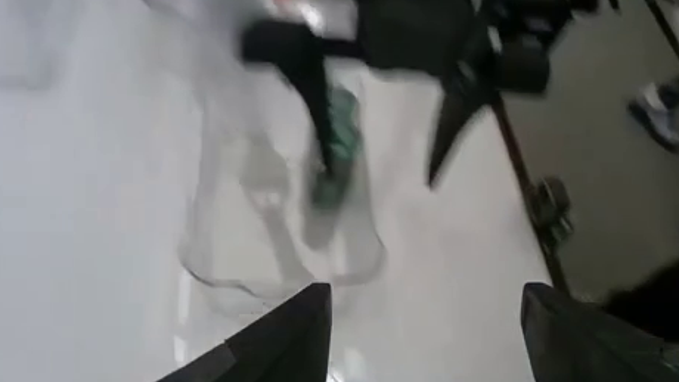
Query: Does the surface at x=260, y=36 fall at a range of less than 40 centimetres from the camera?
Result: yes
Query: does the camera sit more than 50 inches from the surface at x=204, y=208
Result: no
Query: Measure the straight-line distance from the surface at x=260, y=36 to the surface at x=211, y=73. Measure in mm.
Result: about 397 millimetres
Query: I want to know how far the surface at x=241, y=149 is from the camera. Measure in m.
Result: about 0.587 metres
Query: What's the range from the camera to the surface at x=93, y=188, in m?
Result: about 0.534 metres
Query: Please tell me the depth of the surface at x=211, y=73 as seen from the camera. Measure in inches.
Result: about 25.4 inches
